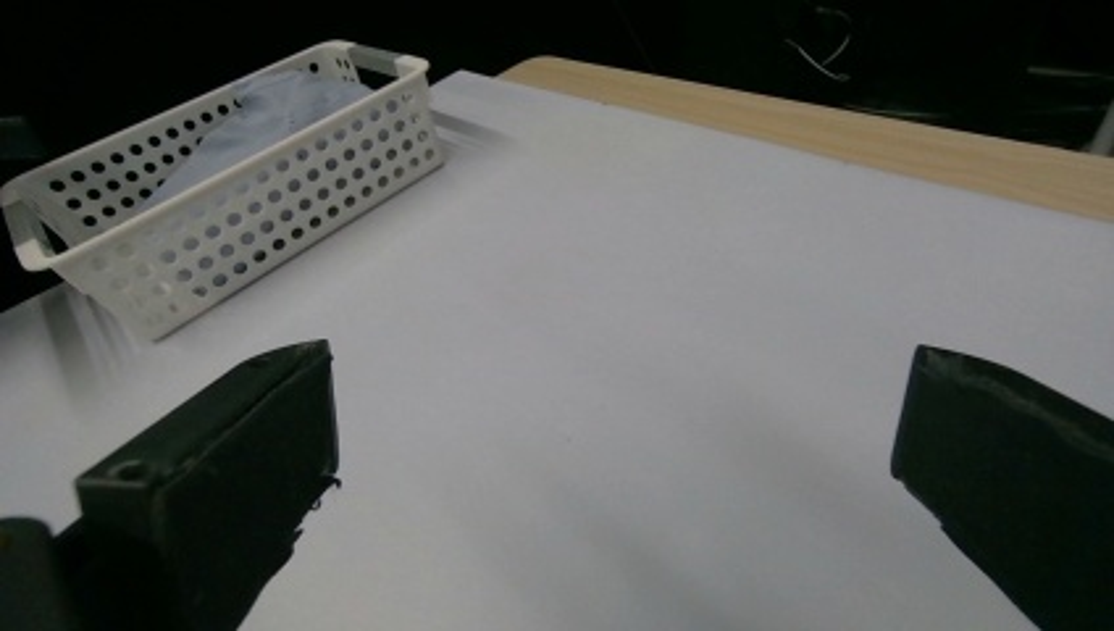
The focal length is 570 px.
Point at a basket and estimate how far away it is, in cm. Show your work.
Location: (250, 209)
Edges: (56, 271), (426, 108)
Apparent span = √((426 - 56)² + (271 - 108)²) = 404 px
Physical span ≈ 23.8 cm
Distance = focal length · physical span / apparent span = 570 · 23.8 / 404 = 33.6 cm
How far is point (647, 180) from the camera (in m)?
0.375
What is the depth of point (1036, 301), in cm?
24.6
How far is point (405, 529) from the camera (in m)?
0.230
